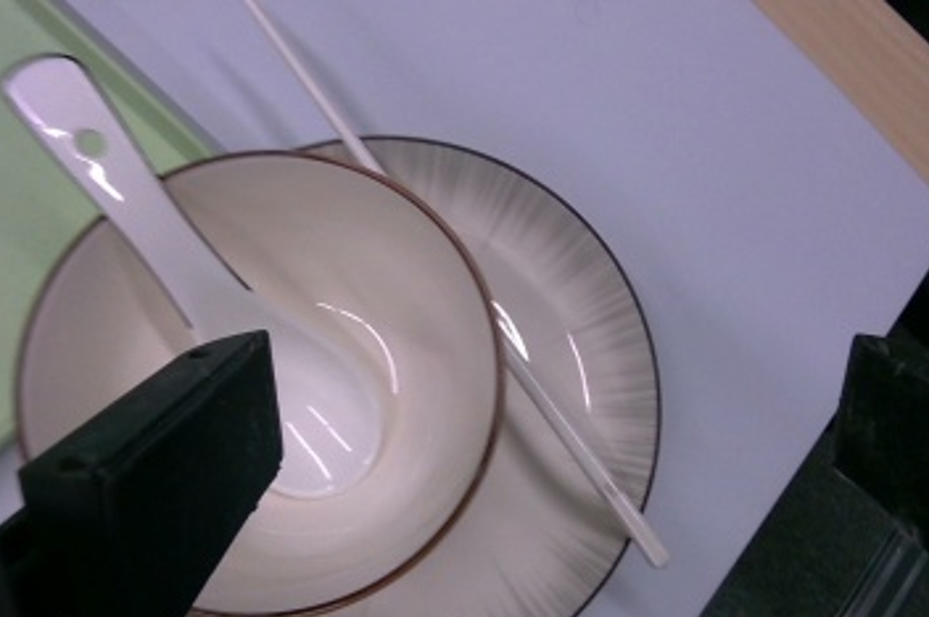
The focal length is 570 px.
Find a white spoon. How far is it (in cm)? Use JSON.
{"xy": [331, 407], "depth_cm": 18.1}
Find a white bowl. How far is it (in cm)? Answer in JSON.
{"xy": [331, 241], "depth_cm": 18.1}
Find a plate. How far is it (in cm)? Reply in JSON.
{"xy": [513, 573], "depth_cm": 19.9}
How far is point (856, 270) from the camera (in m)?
0.265
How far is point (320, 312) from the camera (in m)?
0.194
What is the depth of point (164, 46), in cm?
22.4
